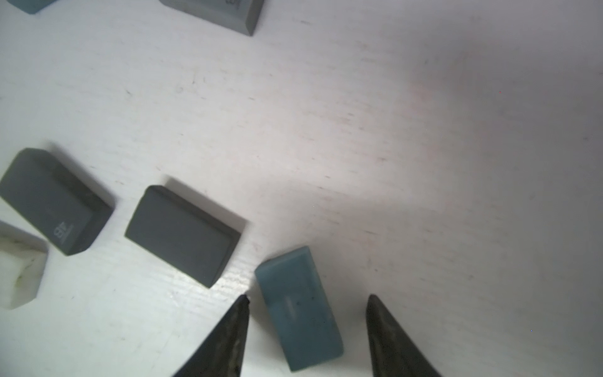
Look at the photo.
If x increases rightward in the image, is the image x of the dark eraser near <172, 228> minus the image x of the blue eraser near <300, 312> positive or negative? Negative.
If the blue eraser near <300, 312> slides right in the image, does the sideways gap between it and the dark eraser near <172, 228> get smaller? No.
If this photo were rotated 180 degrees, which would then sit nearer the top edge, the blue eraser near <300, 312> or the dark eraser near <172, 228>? The blue eraser.
